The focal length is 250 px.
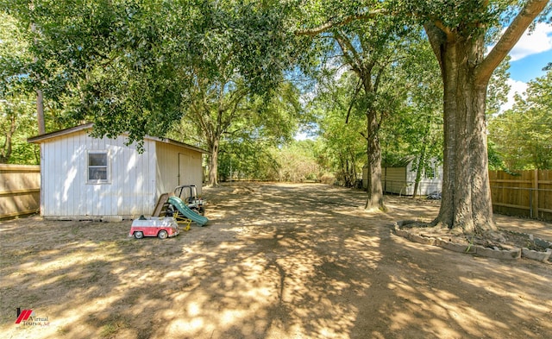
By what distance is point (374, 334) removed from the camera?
2383 millimetres

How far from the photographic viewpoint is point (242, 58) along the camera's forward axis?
4316mm

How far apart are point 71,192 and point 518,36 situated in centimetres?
1141

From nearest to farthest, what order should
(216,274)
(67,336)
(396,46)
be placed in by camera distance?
(67,336) < (216,274) < (396,46)

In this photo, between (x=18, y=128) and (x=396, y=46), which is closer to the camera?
(x=396, y=46)

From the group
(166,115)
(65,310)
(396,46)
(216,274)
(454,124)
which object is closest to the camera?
(65,310)

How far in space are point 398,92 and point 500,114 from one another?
45.7 ft

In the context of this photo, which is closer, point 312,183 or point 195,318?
point 195,318

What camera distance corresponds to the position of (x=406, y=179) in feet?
51.5

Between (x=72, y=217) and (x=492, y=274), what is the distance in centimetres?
1000

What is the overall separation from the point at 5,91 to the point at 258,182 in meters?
23.6

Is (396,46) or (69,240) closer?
(69,240)

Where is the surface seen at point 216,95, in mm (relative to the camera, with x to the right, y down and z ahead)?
(-4386, -5427, 18406)

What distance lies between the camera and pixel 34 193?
8.31m

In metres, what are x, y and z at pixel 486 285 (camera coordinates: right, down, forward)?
(2.83, 1.57, 3.39)

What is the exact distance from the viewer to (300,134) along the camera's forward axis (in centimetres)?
2341

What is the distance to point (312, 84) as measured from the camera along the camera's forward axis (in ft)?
36.4

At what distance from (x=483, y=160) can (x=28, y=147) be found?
26.0 m

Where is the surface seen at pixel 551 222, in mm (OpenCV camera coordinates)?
(8212, 1593, 7496)

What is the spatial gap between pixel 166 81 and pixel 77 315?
373 centimetres

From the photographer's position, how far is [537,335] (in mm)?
2357

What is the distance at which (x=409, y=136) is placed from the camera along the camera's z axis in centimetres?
1250

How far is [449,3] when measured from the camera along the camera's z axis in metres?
4.33
